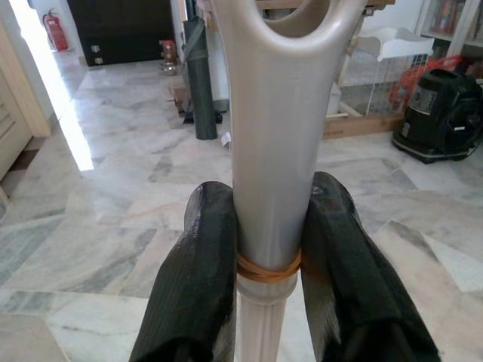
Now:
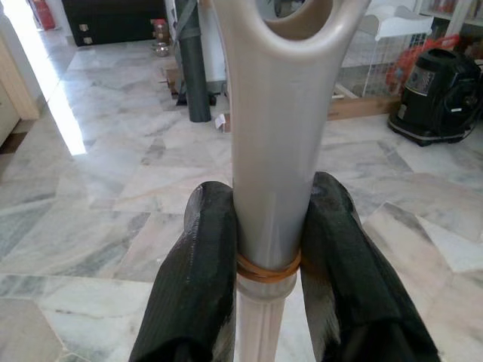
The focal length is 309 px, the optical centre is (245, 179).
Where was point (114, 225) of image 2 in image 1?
[121, 241]
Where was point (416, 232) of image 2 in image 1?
[422, 250]
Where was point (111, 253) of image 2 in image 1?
[118, 270]
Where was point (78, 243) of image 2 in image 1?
[85, 260]
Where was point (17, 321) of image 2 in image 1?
[25, 337]
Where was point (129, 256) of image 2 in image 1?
[136, 272]
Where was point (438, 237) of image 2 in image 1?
[444, 256]
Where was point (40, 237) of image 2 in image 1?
[49, 253]
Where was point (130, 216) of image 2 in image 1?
[138, 233]
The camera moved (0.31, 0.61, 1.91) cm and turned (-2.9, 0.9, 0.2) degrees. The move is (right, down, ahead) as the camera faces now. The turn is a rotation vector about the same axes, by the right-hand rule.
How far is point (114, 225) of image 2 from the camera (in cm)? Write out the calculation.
Match in image 1: (121, 241)
Lens distortion: small
Corrected for the turn = (121, 241) rotated by (2.9, -0.9, -0.2) degrees = (117, 226)
Parallax in x = 117 - 114 = 3 px, too small to triangulate
Estimated depth ~ 115.9 cm
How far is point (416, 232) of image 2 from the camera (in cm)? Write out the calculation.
Match in image 1: (422, 250)
Lens distortion: small
Corrected for the turn = (422, 250) rotated by (2.9, -0.9, -0.2) degrees = (414, 233)
Parallax in x = 414 - 416 = -2 px, too small to triangulate
Estimated depth ~ 111.6 cm
